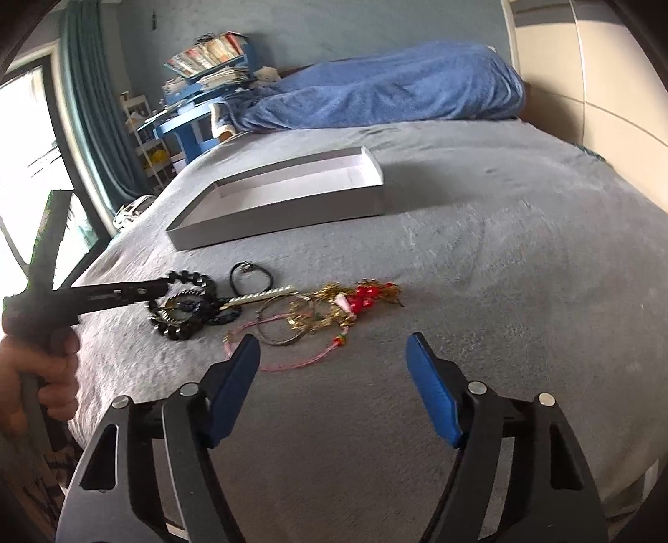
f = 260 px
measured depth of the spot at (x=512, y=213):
244 mm
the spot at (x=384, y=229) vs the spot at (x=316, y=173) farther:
the spot at (x=316, y=173)
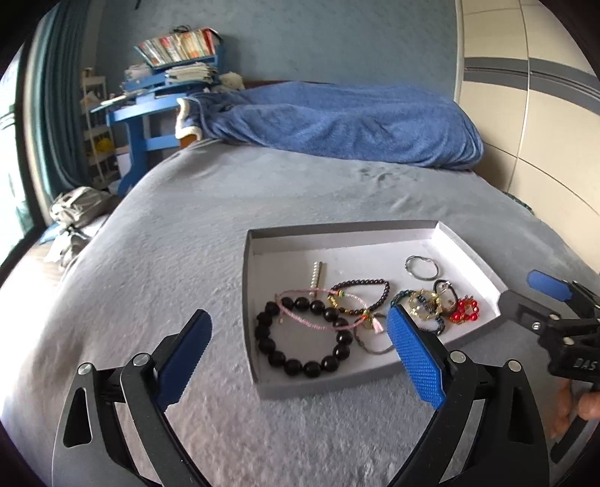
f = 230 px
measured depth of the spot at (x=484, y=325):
156 mm
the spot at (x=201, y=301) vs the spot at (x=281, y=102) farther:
the spot at (x=281, y=102)
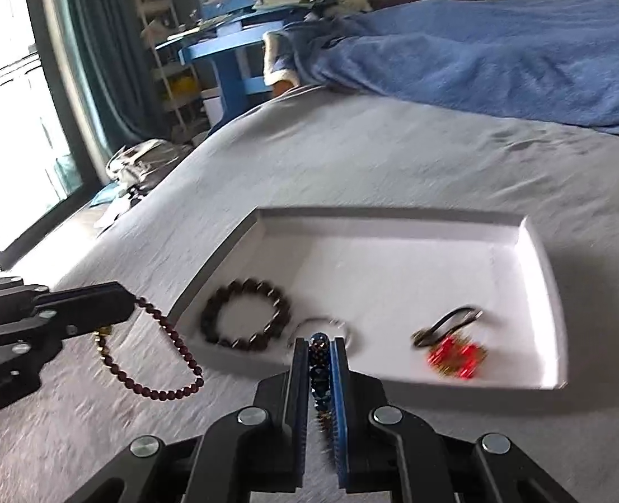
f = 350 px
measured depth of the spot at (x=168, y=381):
251 mm
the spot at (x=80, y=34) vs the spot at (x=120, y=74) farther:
the spot at (x=120, y=74)
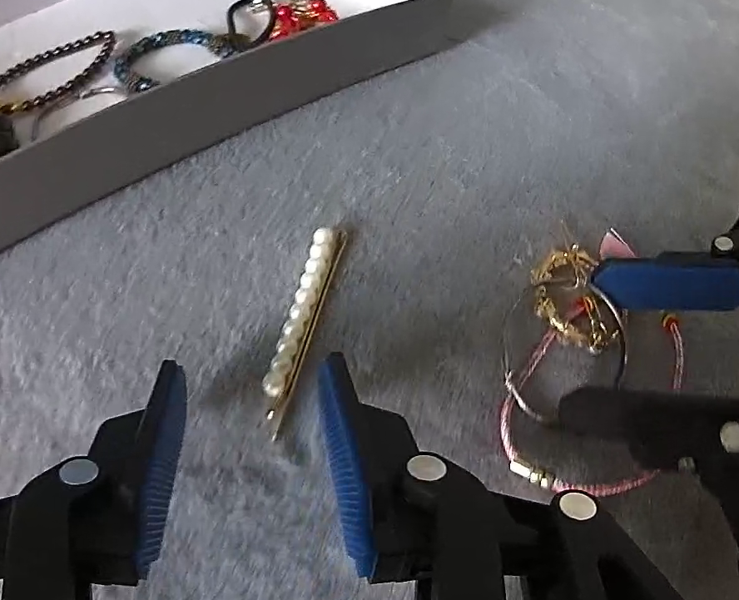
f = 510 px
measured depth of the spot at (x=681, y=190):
212 mm
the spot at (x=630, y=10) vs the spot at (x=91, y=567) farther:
the spot at (x=630, y=10)
